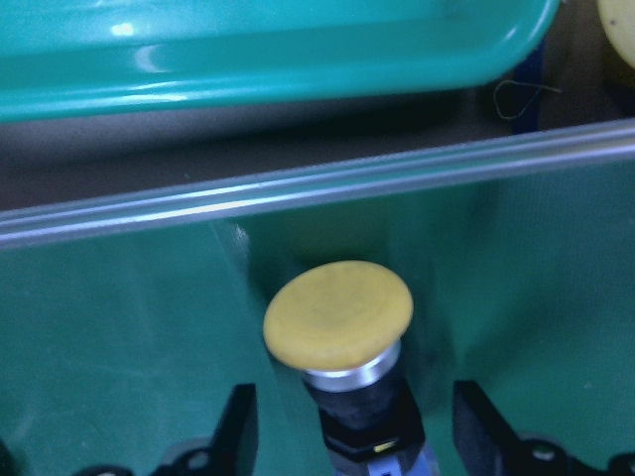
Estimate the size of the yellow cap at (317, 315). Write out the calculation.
Physical span ≈ 3.9 cm
Opposite edges: (265, 315), (411, 315)
Span in pixels = 411 - 265 = 146 px
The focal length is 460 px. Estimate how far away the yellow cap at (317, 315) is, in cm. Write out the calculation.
Depth = focal length × physical span / span in pixels = 460 × 3.9 / 146 = 12.3 cm
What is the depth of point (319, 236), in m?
0.13
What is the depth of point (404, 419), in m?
0.13
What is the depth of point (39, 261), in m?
0.14
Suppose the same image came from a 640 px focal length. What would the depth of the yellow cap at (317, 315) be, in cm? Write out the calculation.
Depth = focal length × physical span / span in pixels = 640 × 3.9 / 146 = 17.1 cm
